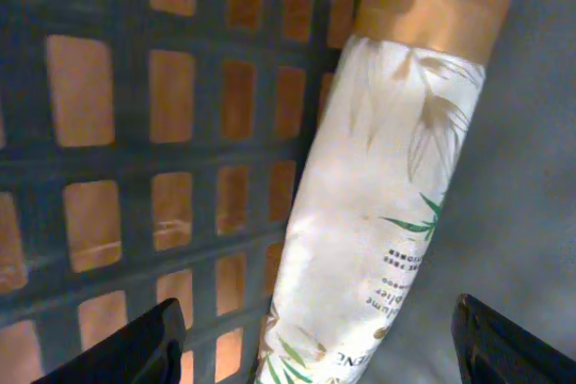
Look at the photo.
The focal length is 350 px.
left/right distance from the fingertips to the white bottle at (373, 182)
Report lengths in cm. Right 1.9 centimeters
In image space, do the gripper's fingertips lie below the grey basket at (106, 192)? Yes
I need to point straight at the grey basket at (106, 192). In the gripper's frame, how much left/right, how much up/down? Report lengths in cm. Left 6.2 centimeters, up 2.8 centimeters
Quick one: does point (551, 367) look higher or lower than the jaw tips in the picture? Lower
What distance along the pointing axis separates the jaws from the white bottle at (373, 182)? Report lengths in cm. 4.1 centimeters
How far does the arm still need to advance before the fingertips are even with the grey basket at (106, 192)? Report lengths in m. 0.019 meters
